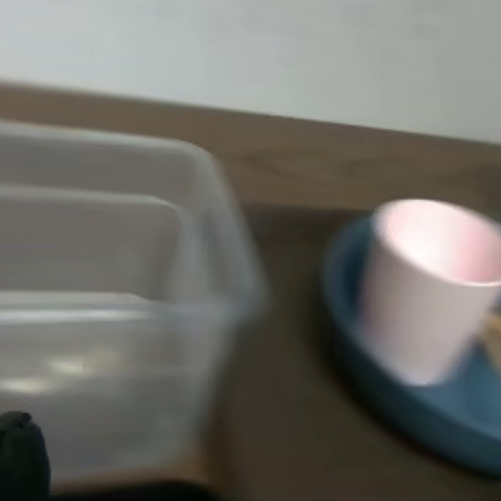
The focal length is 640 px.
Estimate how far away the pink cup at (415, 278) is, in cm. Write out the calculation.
Physical size ≈ 6.5 cm
Edges: (372, 249), (480, 323)
Size in pixels = √((480 − 372)² + (323 − 249)²) = 131 px
Depth = focal length × physical size ÷ size in pixels = 640 × 6.5 ÷ 131 = 31.8 cm
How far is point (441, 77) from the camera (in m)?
0.67
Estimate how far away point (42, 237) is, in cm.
32.0
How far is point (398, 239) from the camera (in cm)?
34.1
